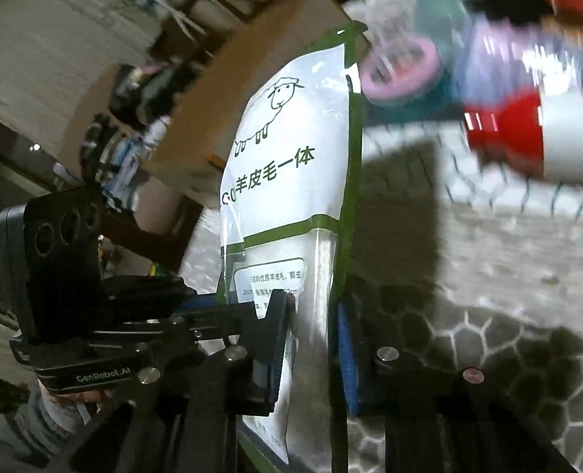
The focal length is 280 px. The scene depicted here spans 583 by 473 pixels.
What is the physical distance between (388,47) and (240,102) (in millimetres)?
217

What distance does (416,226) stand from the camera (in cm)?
24.7

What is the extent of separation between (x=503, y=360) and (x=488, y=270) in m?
0.074

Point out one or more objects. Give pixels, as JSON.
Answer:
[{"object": "pale blind", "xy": [36, 43]}, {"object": "patterned tablecloth", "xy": [541, 346]}]

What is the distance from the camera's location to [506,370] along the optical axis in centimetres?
14.7

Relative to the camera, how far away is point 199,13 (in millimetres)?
1245

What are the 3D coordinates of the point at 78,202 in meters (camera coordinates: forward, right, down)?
(0.156, -0.150, -0.023)

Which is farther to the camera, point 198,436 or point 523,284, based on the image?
point 523,284

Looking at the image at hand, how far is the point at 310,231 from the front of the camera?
127 millimetres

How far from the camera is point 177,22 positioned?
975 mm

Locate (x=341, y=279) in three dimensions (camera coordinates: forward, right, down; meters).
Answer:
(0.118, 0.021, 0.018)

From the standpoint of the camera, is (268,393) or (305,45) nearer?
(268,393)

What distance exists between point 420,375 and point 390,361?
0.010 metres

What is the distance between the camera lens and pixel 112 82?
3.612ft

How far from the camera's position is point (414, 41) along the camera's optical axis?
0.270 metres

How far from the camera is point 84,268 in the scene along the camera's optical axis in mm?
163

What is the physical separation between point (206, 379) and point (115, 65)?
5.506 ft

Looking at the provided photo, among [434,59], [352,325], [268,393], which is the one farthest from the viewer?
[434,59]
